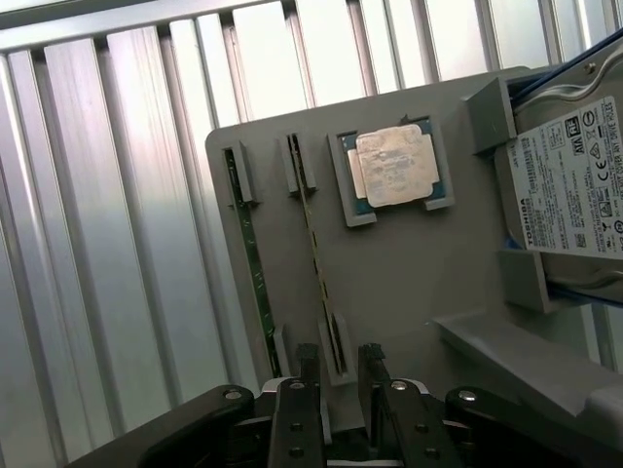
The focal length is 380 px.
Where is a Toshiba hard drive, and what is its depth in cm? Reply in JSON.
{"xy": [574, 175], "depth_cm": 16.4}
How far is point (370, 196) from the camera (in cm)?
22.0
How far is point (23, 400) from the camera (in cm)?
24.0
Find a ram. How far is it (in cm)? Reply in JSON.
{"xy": [313, 245], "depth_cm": 22.6}
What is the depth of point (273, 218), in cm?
23.2
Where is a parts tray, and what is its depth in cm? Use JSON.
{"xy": [409, 283], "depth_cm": 23.4}
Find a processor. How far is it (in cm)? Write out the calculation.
Location: (394, 171)
Edges: (351, 175), (435, 158)
Size in pixels = √((435 − 351)² + (175 − 158)²) = 86 px
True size ≈ 5.0 cm
Depth = focal length × true size / size in pixels = 380 × 5.0 / 86 = 22.1 cm
